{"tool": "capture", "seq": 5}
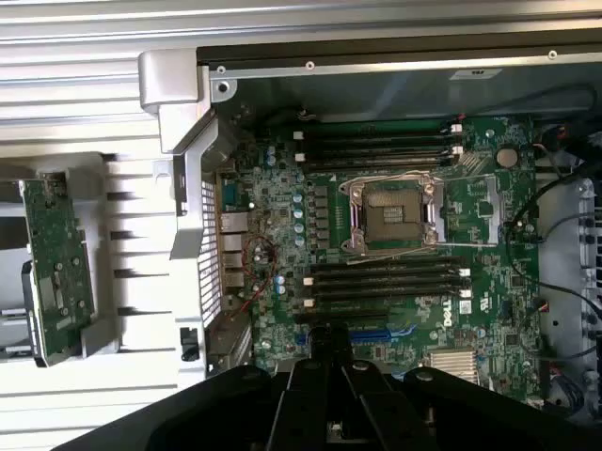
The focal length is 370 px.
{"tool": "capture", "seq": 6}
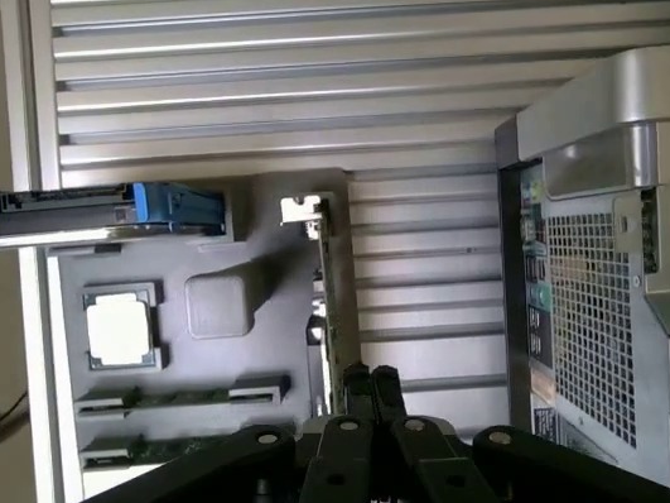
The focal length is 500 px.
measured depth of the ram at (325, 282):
0.280m
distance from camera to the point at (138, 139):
0.364m
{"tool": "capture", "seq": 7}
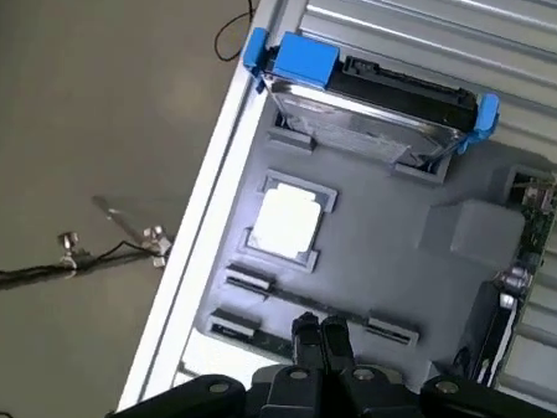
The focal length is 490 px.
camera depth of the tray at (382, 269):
0.359m
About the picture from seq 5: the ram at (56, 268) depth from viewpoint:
0.315m
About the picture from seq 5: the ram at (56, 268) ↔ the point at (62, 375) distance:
0.137m
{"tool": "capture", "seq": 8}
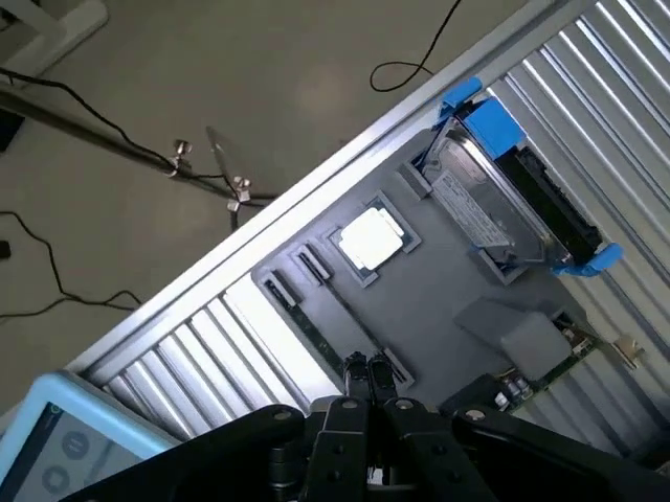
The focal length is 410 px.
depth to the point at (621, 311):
0.348m
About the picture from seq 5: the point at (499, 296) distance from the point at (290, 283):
0.205m
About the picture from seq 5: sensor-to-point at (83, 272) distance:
0.350m
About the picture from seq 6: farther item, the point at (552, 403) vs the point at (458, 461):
the point at (552, 403)
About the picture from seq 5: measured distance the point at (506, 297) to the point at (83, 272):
0.411m
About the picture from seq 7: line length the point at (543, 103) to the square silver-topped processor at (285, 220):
0.209m
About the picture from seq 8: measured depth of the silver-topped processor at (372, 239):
0.344m
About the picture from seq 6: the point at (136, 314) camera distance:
0.347m
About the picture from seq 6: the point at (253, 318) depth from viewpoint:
0.227m
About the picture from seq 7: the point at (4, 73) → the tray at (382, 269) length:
1.330m
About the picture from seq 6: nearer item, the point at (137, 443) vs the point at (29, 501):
the point at (137, 443)
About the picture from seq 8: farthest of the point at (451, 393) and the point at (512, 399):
the point at (451, 393)
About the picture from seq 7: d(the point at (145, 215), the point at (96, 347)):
0.358m
